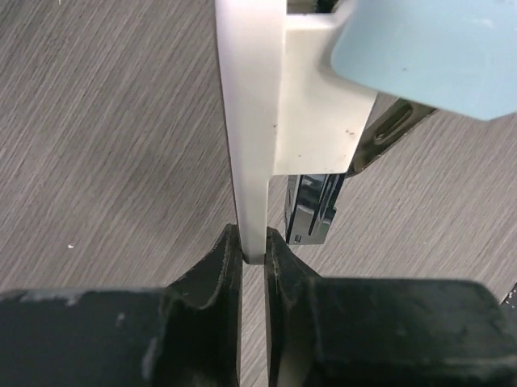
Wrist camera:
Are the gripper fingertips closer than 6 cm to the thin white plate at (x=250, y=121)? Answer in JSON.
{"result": false}

